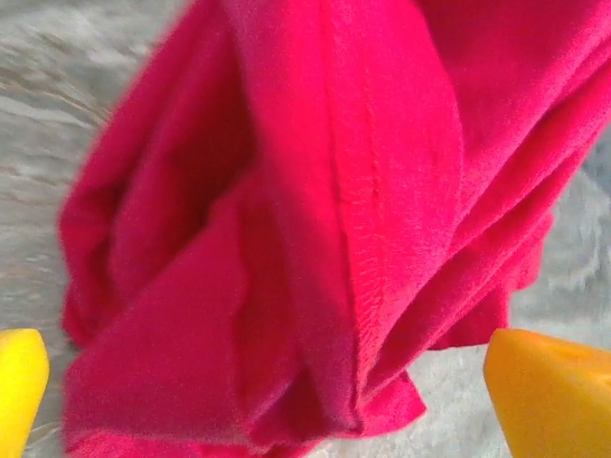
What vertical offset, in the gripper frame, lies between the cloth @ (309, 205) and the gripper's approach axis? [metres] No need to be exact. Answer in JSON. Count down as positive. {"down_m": -0.03}
